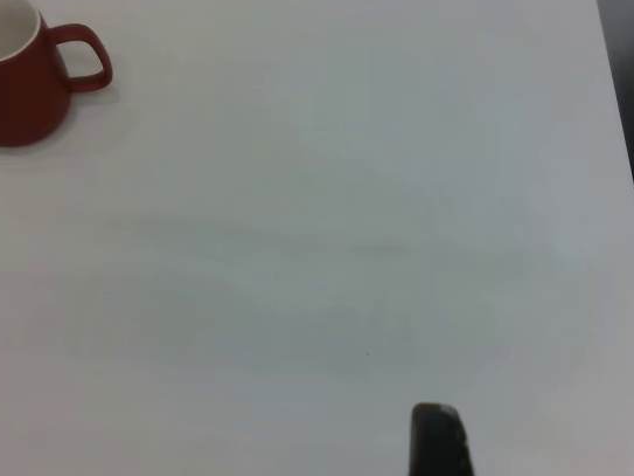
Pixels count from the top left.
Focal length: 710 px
Relative to the camera, point (508,6) sits at a depth of 684 mm.
Point (534,305) is at a depth of 516 mm.
The distance from the camera to point (318,161) is 575 mm.
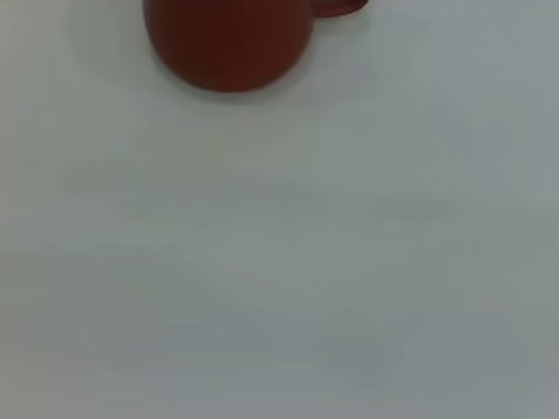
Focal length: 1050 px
Relative to the camera, point (496,371) sits at a depth of 491 mm.
Point (94,168) is at a depth of 545 mm.
The distance from the camera to point (62,42) is 587 mm.
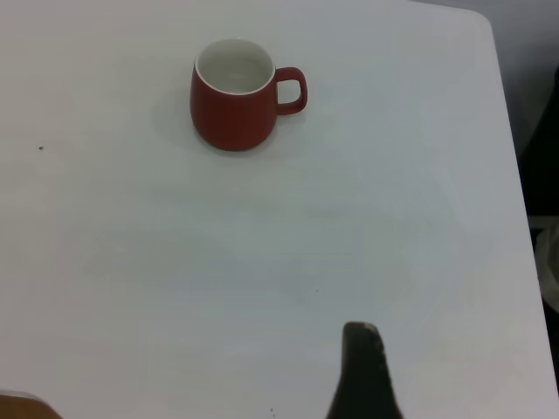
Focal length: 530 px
Relative to the camera, point (26,260) sits at a depth of 492 mm.
Point (353,297) is at a depth of 494 mm.
The distance from the camera to point (269,143) is 578 mm.
